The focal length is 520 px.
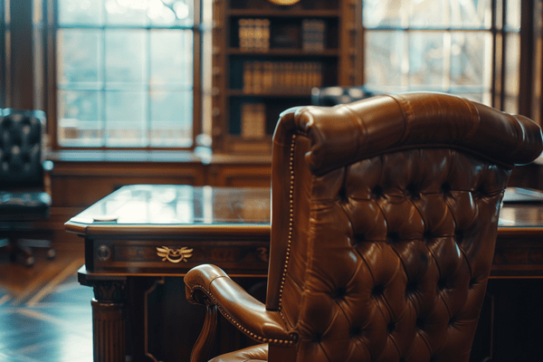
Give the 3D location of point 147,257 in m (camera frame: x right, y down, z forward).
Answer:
(-0.39, 0.24, 1.65)

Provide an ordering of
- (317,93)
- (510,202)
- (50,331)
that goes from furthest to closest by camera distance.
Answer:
(317,93)
(50,331)
(510,202)

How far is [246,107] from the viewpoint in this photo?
466 centimetres

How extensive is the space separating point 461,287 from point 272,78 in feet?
12.4

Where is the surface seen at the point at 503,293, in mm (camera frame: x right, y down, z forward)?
(835, 405, 1871)

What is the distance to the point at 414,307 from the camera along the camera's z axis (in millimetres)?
1074

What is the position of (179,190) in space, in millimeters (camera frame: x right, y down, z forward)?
(-450, 47, 2551)

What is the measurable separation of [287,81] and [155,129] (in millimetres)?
1312

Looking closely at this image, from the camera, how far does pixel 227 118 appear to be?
15.2 feet

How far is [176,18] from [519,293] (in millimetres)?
3879

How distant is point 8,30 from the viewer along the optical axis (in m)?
4.59

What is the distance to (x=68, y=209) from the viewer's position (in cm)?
450

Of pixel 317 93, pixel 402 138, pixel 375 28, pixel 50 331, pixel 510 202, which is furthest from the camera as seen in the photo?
pixel 375 28

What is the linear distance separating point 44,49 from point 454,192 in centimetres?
450

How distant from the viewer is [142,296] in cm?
188

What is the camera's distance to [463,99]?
1034 millimetres

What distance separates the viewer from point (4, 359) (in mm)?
2320

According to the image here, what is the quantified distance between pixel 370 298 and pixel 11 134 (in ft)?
12.9

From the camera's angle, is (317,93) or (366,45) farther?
(366,45)

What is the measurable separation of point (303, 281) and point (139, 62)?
4.24 m

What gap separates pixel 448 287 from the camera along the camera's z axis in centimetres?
110

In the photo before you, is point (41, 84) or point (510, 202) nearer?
point (510, 202)

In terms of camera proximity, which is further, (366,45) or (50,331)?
(366,45)
